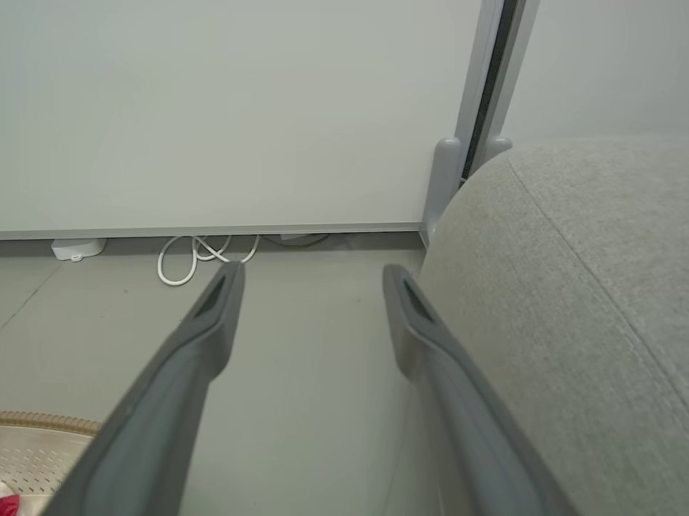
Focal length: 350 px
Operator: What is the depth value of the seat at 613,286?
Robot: 0.172 m
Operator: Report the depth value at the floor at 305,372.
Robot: 0.509 m
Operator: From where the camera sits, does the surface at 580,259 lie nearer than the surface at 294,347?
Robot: yes
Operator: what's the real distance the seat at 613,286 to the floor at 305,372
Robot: 0.413 m
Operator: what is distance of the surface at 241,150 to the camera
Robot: 0.552 m
